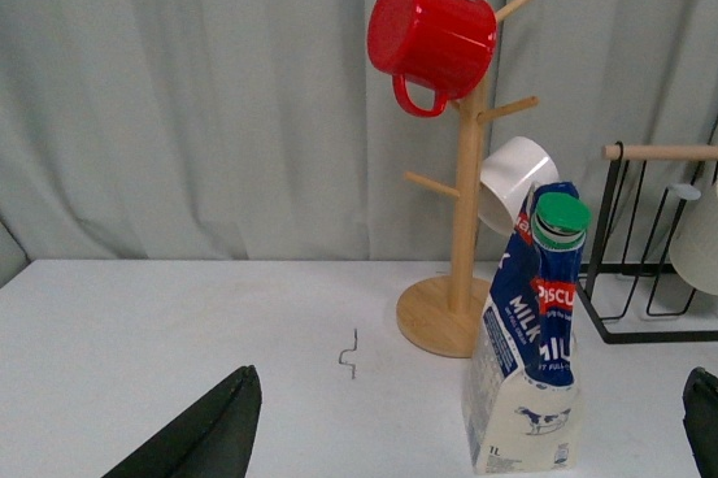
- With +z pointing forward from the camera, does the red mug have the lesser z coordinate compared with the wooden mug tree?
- Yes.
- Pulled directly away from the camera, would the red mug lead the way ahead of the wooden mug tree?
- No.
